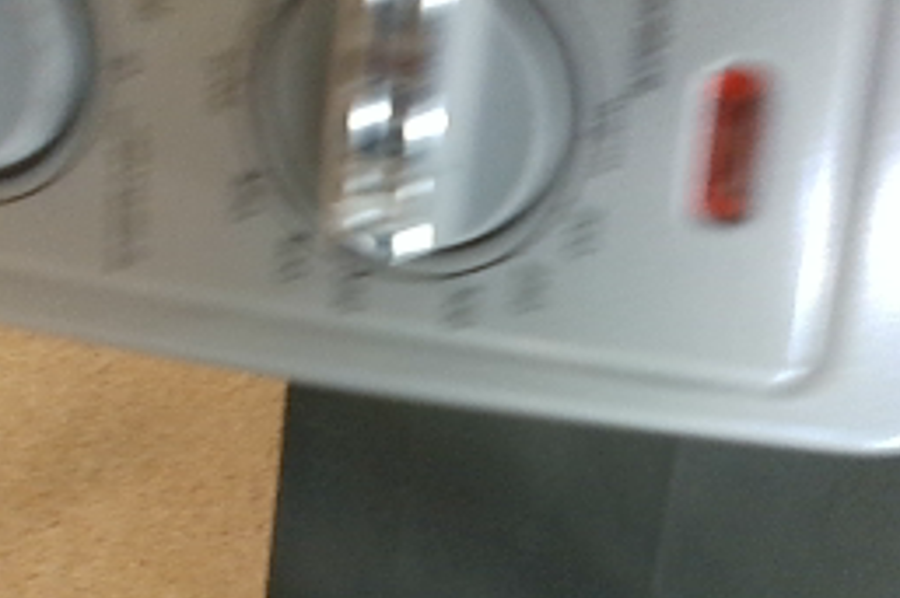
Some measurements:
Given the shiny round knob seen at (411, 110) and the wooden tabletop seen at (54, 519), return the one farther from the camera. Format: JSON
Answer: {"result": "wooden tabletop"}
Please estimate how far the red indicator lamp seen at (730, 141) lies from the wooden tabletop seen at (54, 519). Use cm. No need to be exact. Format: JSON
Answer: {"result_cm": 31}
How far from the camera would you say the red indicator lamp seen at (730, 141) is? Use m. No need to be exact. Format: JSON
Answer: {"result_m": 0.13}
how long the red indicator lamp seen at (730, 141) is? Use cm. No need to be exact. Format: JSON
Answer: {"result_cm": 2}
